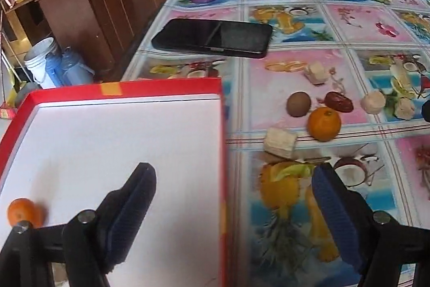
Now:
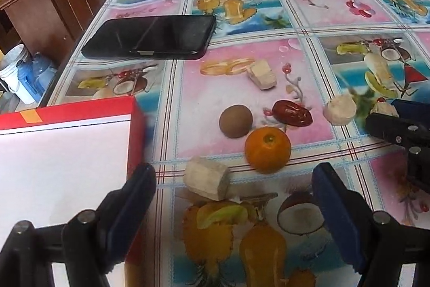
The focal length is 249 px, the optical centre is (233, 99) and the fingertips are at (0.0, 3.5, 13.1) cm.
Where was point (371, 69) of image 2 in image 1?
[395, 76]
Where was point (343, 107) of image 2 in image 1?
[376, 100]
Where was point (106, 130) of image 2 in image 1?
[188, 106]
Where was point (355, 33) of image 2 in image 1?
[383, 48]
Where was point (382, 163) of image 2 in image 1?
[404, 142]
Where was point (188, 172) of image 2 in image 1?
[269, 134]
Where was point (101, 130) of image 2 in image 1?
[183, 106]
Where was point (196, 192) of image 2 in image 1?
[273, 152]
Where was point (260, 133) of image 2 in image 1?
[321, 110]
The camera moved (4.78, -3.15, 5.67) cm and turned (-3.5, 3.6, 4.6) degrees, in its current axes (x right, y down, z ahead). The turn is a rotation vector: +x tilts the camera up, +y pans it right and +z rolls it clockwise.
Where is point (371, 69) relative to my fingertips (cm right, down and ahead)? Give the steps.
Match in image 1: (395, 76)
Lens distortion: too large to triangulate
Depth by eye ≈ 22.1 cm
Right of the camera ≈ 13.9 cm
Down from the camera ≈ -3.0 cm
Offset = (right, down, depth) - fingertips = (13.9, -3.0, 22.1) - (0.0, 3.5, 13.1) = (13.9, -6.5, 9.0) cm
Would the fingertips close on that exact spot? no
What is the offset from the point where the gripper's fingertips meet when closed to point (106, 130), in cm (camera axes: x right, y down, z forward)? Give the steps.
Match in image 1: (188, 106)
Lens distortion: too large to triangulate
Depth by eye ≈ 19.7 cm
Right of the camera ≈ -11.1 cm
Down from the camera ≈ 2.7 cm
Offset = (right, down, depth) - fingertips = (-11.1, 2.7, 19.7) - (0.0, 3.5, 13.1) = (-11.1, -0.8, 6.6) cm
Would the fingertips close on that exact spot? no
